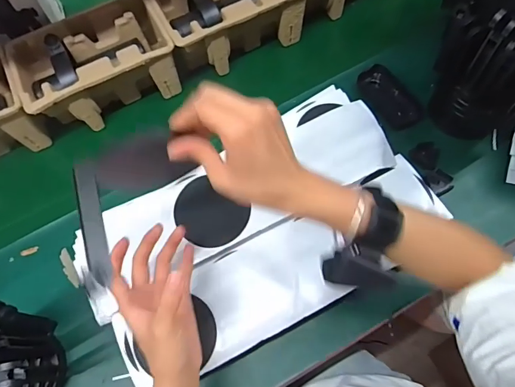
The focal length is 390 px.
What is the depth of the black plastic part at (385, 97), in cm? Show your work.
Endpoints: (362, 72), (415, 124)
Real size ≈ 11.3 cm
Size in pixels = sqrt((415 - 362)^2 + (124 - 72)^2) = 74 px
Depth = focal length * real size / size in pixels = 390 * 11.3 / 74 = 59.6 cm
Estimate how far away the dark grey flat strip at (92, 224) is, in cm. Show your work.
Endpoints: (82, 162), (103, 286)
Real size ≈ 9.7 cm
Size in pixels = sqrt((103 - 82)^2 + (286 - 162)^2) = 126 px
Depth = focal length * real size / size in pixels = 390 * 9.7 / 126 = 30.0 cm
